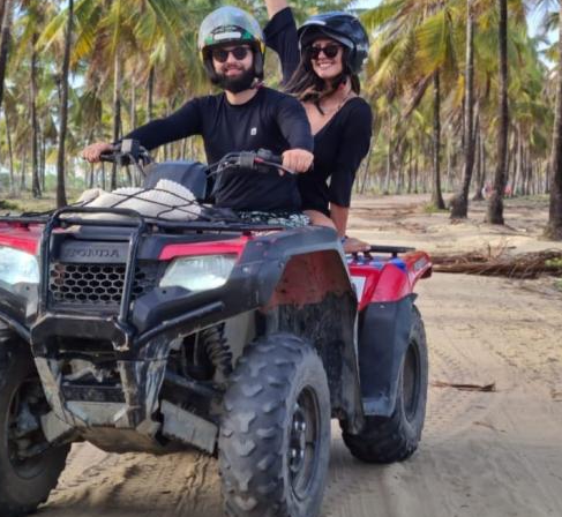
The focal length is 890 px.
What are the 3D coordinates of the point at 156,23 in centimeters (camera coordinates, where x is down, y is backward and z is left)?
(-754, -2841, 400)

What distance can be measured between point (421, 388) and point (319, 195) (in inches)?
48.2

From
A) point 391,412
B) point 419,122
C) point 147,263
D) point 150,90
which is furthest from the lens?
point 419,122

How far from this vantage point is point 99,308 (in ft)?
9.63

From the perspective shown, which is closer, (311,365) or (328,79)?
(311,365)

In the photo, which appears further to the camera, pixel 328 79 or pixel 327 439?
pixel 328 79

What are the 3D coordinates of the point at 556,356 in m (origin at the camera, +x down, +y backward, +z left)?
(0.82, -7.54, -2.31)

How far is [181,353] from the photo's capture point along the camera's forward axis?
326cm

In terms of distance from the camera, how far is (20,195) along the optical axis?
153 feet

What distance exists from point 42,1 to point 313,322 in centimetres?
2972

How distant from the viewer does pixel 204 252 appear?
295cm

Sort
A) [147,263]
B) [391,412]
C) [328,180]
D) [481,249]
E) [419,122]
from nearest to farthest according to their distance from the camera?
[147,263] → [391,412] → [328,180] → [481,249] → [419,122]

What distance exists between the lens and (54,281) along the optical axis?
3.03m

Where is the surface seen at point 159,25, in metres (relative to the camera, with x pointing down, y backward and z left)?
(-7.52, -28.60, 3.92)

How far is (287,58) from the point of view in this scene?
16.8 feet

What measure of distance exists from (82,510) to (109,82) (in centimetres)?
4547

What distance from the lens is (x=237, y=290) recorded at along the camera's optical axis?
291 centimetres

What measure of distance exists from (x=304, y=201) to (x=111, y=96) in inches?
2145

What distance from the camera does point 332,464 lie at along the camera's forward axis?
4476 millimetres

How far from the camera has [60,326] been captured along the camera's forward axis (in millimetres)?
2874

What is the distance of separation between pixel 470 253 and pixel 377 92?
2113 centimetres

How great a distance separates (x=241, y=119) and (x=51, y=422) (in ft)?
5.32

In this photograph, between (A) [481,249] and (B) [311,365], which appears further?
(A) [481,249]
